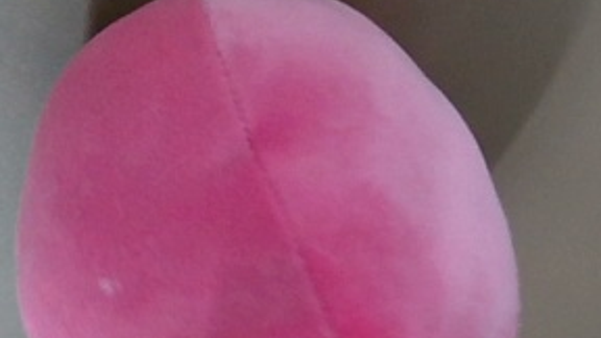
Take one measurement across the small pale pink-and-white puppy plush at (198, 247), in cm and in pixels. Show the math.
Physical size ≈ 12.4 cm
Endpoints: (19, 225), (516, 288)
Apparent size = √((516 − 19)² + (288 − 225)²) = 501 px
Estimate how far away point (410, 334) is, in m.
0.172
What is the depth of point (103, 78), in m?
0.200
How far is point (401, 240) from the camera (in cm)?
18.1
